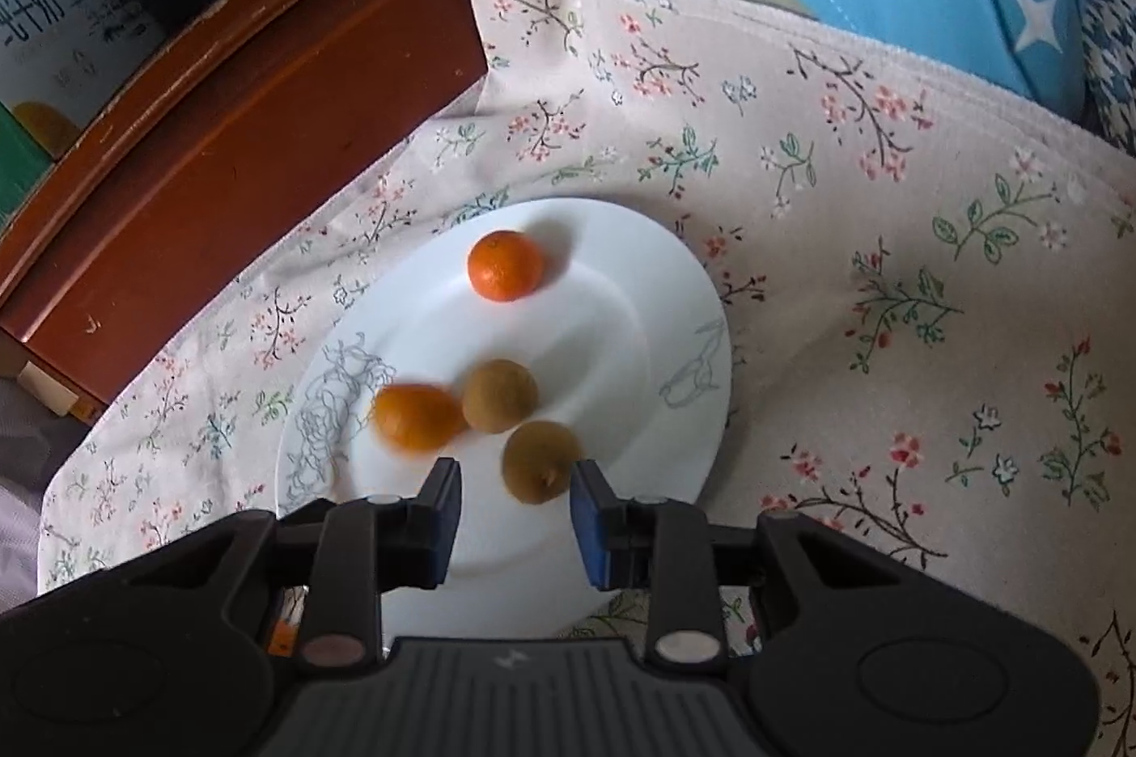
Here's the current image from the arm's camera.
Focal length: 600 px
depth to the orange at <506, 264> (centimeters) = 25
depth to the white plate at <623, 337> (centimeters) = 23
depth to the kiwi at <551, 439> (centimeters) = 19
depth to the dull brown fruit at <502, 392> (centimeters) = 22
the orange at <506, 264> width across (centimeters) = 3
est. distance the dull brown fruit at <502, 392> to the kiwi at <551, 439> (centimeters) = 3
